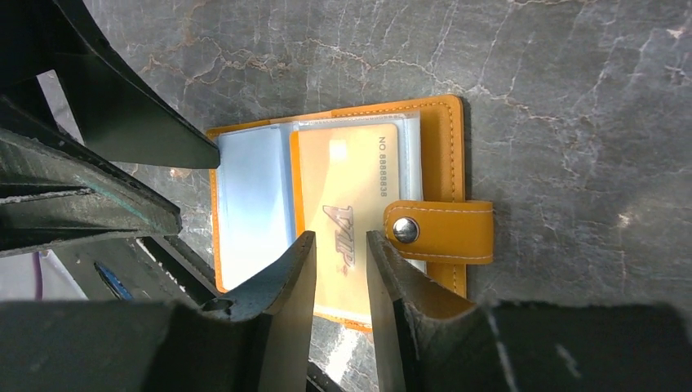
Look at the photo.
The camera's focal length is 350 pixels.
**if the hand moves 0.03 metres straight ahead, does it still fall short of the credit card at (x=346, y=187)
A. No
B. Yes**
A.

